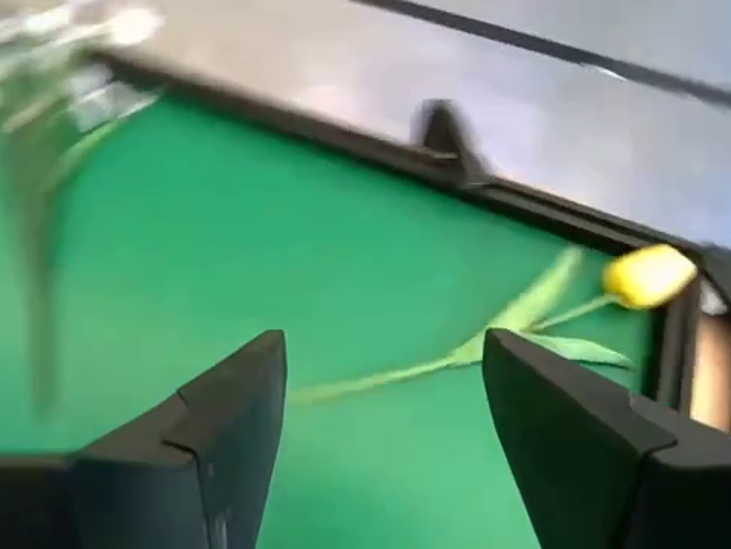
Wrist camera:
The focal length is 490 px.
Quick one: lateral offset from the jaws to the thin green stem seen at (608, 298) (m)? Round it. Right 0.18 metres.
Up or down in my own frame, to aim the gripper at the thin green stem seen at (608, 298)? Down.
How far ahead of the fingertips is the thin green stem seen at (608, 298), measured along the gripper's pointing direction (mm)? 218 millimetres.
